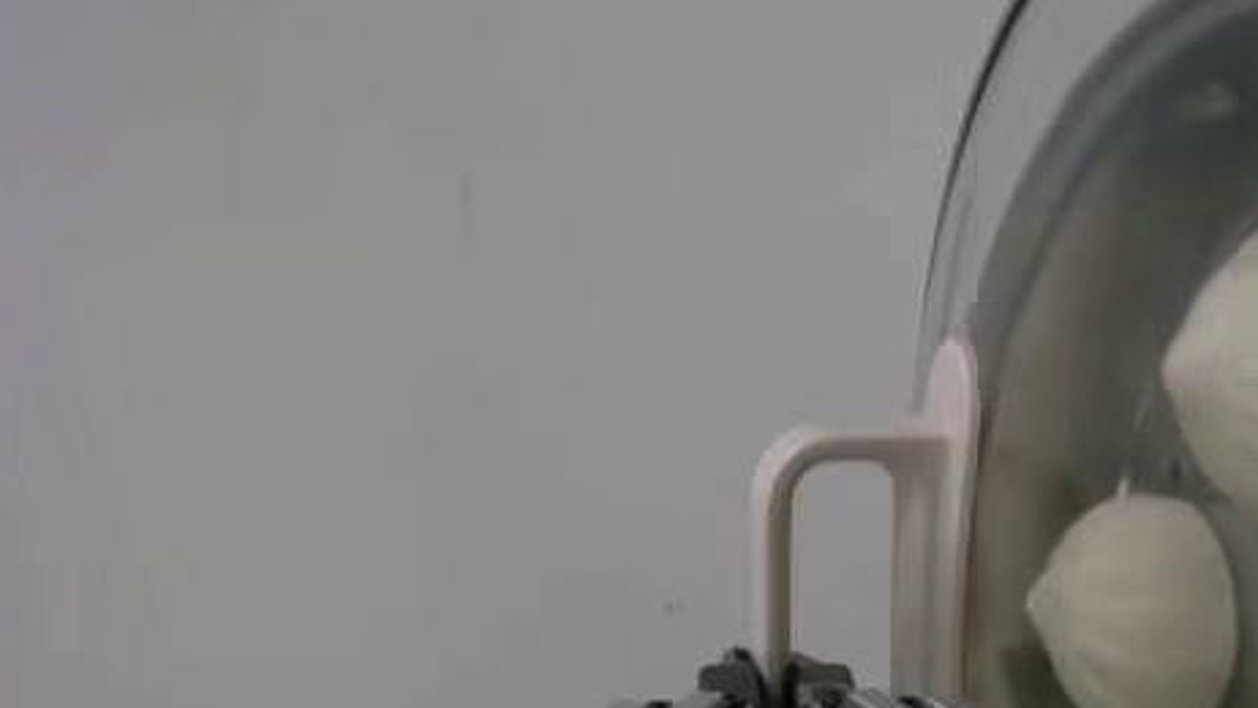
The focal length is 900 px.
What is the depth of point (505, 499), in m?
0.52
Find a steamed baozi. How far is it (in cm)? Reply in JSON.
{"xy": [1131, 605], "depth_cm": 28.1}
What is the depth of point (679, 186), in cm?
51.9
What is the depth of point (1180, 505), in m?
0.30
